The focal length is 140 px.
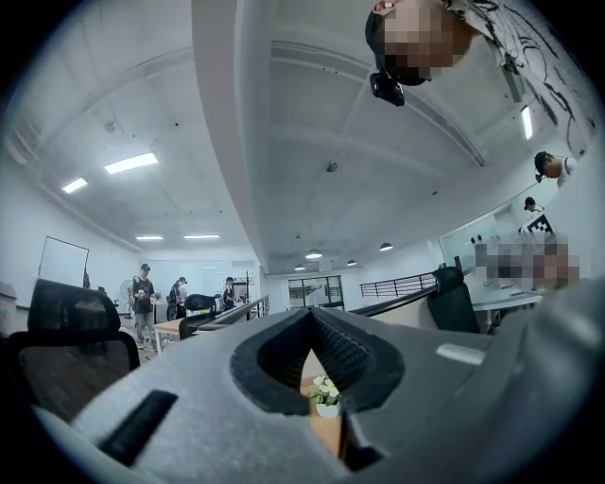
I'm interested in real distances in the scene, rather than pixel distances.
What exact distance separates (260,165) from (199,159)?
1261mm

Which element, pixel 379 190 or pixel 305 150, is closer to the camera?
pixel 305 150

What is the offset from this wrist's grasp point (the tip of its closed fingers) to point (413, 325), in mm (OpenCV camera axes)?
(691, 520, 603)

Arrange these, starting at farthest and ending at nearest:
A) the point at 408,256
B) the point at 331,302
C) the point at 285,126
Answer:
the point at 331,302, the point at 408,256, the point at 285,126

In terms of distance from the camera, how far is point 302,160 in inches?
104.22

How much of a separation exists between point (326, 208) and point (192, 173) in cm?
369.3

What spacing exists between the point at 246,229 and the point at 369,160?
284.4 cm

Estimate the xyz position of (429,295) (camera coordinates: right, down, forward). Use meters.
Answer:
(0.846, 0.395, 0.759)

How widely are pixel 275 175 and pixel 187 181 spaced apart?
2.138 m

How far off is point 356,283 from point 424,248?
13.572 feet

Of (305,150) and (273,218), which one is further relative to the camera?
(273,218)

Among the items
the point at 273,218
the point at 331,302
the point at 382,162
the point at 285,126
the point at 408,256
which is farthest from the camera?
the point at 331,302

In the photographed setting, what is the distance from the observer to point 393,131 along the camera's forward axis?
2.039 meters

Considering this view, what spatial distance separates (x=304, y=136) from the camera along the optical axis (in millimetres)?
2171

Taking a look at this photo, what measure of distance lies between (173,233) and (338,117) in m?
6.484

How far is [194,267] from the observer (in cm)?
437.2

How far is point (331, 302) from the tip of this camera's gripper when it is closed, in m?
8.225

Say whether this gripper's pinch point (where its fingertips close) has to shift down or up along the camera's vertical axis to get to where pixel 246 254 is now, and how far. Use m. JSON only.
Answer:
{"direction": "down", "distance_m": 0.564}

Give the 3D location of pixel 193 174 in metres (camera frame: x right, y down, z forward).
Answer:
(-2.510, -1.417, 2.512)

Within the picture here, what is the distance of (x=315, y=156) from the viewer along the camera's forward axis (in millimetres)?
2601

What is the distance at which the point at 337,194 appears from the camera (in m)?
3.778

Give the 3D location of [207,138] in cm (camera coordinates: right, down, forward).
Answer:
(-173.4, -175.0, 189.1)

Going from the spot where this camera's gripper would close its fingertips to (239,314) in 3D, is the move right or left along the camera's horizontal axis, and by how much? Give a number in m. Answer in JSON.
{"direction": "left", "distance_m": 0.667}

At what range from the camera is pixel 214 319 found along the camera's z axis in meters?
0.831

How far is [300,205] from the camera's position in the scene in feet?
13.520

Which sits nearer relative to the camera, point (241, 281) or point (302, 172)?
point (302, 172)

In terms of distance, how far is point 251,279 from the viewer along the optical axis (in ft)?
15.850
